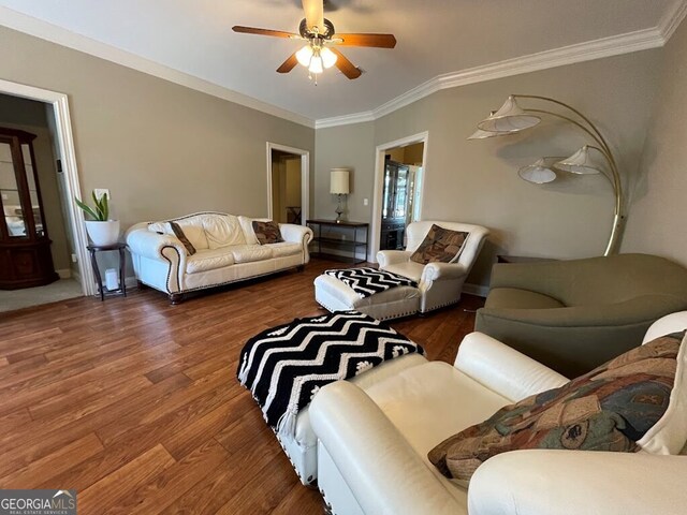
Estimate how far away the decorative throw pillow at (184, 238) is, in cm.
323.9
